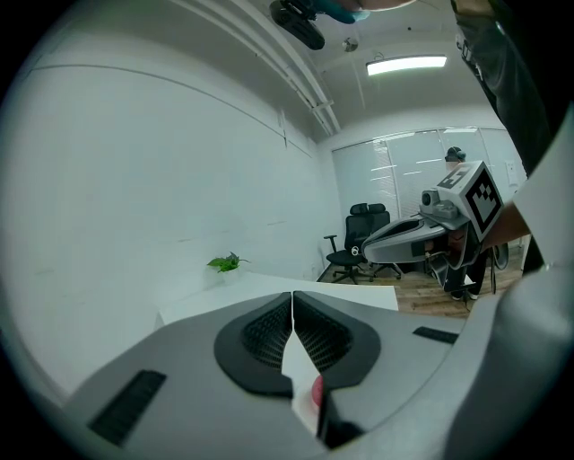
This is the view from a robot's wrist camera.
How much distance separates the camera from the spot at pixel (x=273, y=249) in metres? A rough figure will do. 1.3
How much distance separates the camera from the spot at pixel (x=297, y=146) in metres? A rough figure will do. 1.9
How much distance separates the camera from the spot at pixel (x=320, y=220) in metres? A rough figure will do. 2.4
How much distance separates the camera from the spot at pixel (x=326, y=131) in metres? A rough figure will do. 2.3
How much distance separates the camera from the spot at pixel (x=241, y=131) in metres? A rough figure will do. 1.0
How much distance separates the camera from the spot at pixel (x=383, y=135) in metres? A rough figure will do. 2.0
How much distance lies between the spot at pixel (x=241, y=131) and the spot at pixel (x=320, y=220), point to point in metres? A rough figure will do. 1.8
